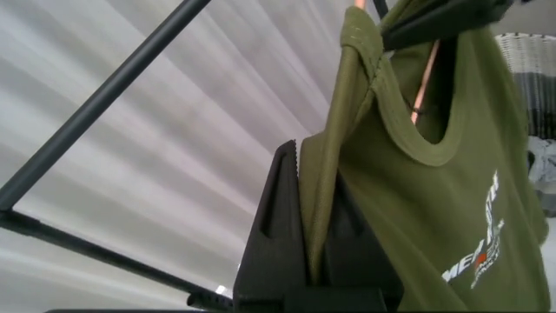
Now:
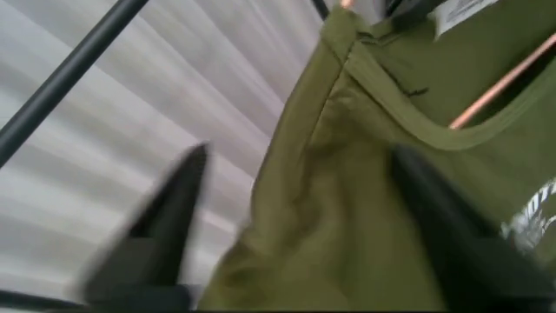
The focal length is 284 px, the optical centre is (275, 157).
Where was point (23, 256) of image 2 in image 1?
[80, 213]
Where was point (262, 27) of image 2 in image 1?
[314, 21]
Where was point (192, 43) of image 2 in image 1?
[245, 33]
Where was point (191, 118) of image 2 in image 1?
[236, 105]
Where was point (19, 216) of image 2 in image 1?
[80, 177]
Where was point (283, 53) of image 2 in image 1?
[331, 49]
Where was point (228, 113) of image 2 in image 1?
[271, 104]
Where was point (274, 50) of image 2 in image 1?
[322, 46]
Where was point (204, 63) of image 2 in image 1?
[254, 53]
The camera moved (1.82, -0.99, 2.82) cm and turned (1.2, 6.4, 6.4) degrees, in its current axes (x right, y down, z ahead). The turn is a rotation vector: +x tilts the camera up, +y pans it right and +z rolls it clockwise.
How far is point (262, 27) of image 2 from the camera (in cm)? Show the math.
Same point in image 1: (314, 21)
Lens distortion: small
With the camera's turn undone = (314, 21) rotated by (-1.2, -6.4, -6.4) degrees = (267, 27)
Disparity in x = 267 - 262 = 5 px, too small to triangulate
Estimated depth ≈ 118.9 cm
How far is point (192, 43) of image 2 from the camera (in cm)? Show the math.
Same point in image 1: (245, 33)
Lens distortion: small
With the camera's turn undone = (245, 33) rotated by (-1.2, -6.4, -6.4) degrees = (199, 43)
Disparity in x = 199 - 192 = 7 px, too small to triangulate
Estimated depth ≈ 102.8 cm
